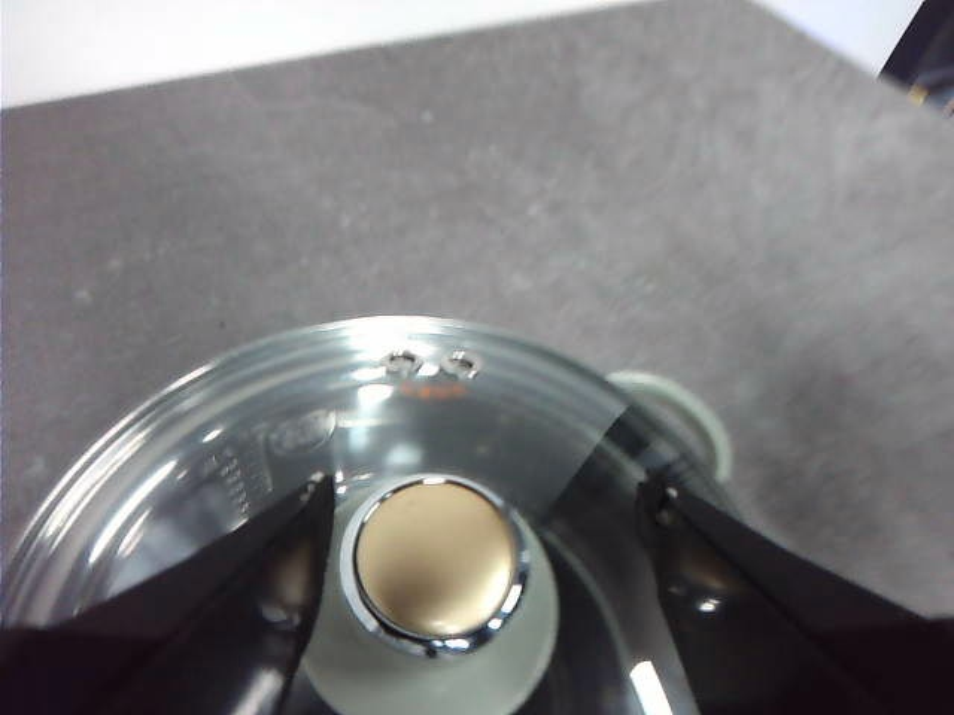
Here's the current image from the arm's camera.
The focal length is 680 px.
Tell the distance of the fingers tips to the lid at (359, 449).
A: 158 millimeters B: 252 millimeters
A
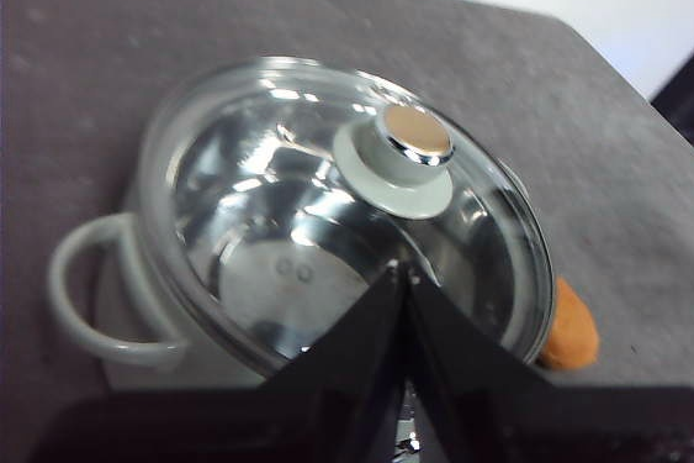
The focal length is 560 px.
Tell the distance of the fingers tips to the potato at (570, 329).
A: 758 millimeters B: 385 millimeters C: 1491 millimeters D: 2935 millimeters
B
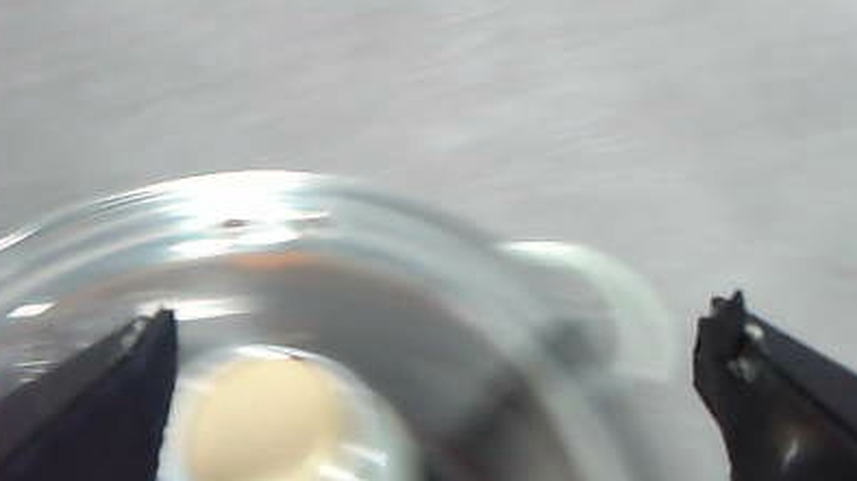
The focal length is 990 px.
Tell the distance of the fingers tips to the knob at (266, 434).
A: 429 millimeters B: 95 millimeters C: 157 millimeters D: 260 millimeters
B
